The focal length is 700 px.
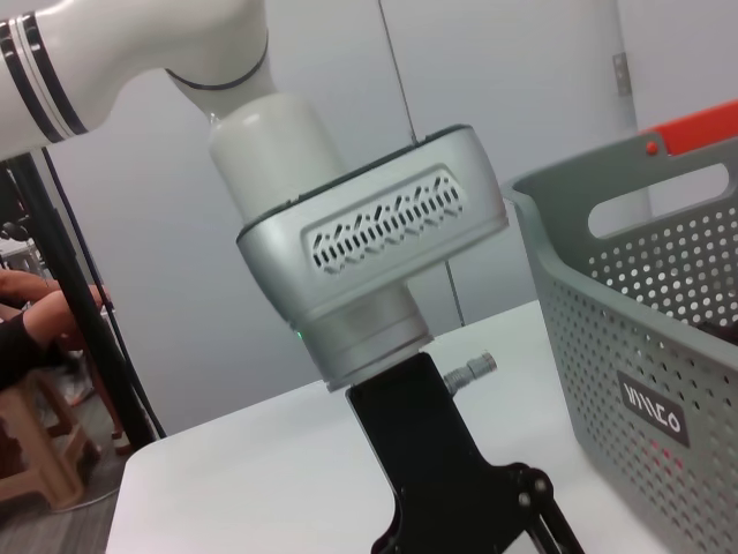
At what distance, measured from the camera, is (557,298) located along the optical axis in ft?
1.351

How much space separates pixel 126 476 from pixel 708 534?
0.520 meters

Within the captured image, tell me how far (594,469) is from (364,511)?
16.2cm

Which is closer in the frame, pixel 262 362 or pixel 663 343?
pixel 663 343

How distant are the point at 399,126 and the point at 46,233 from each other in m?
0.559

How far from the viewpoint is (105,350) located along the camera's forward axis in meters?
1.074

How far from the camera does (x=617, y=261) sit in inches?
19.80

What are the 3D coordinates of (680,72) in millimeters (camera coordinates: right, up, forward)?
(284, 195, 658)

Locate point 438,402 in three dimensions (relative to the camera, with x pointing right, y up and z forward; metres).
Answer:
(0.030, -0.057, 0.329)

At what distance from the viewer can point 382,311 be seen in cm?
31.5

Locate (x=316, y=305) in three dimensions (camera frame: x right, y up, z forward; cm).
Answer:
(-2.5, -1.0, 29.2)

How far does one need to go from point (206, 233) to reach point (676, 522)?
579mm

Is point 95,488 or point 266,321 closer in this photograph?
point 266,321

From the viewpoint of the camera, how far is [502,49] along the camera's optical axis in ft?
2.472

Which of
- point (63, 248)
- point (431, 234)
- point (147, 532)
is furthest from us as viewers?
point (63, 248)

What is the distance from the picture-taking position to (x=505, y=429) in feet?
1.793

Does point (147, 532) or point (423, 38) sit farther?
point (423, 38)

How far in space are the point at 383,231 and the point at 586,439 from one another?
0.251 m

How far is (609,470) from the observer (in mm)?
435

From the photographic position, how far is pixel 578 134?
2.570 feet

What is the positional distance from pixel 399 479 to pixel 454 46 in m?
0.548

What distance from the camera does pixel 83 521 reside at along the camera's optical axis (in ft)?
7.357

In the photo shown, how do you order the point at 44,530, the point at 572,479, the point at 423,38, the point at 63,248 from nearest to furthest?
the point at 572,479 → the point at 423,38 → the point at 63,248 → the point at 44,530
